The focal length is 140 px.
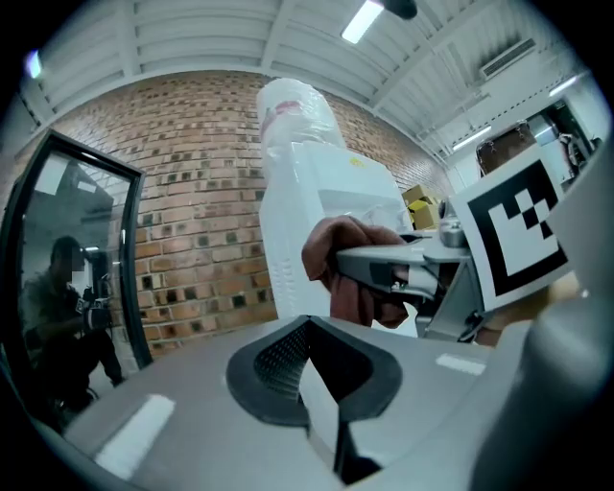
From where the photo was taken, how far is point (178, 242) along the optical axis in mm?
430

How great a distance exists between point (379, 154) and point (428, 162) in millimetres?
2149

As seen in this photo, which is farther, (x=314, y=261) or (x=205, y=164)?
(x=205, y=164)

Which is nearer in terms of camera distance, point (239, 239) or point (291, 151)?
point (291, 151)

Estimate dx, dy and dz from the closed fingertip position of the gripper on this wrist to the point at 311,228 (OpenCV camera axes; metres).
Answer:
(-0.002, -0.073, 0.067)

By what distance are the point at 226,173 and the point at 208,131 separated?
0.312 m

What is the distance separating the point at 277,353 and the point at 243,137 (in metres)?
0.900

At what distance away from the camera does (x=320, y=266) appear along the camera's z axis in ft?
0.471

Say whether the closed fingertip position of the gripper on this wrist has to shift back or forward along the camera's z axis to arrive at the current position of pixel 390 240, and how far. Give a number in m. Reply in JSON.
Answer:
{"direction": "forward", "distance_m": 0.021}

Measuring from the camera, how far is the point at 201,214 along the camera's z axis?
0.484 meters

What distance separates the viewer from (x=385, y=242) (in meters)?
0.134

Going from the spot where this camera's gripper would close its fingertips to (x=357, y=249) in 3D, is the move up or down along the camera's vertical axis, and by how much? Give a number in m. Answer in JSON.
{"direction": "up", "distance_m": 0.049}

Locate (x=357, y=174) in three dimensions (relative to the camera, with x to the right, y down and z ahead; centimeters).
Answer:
(9.3, -13.0, 24.2)

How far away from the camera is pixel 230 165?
1.878 feet

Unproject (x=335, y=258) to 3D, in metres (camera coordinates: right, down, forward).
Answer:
(0.030, 0.014, 0.148)

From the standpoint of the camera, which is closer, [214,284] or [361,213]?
[361,213]

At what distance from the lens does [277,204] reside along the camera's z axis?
10.47 inches

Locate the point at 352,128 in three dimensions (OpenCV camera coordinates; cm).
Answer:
(42.9, -108.9, 109.9)

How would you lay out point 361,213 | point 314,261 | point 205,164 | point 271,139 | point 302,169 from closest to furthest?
point 314,261, point 302,169, point 361,213, point 271,139, point 205,164

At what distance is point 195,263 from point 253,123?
82.0 centimetres

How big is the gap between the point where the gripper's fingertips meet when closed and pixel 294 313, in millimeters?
193

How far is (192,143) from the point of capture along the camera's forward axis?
50.9 cm

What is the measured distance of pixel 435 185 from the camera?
188.4 cm

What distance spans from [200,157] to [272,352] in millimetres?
794

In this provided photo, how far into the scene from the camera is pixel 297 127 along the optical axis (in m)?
0.289

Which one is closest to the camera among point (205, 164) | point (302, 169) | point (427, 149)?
point (302, 169)

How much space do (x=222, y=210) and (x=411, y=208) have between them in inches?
36.22
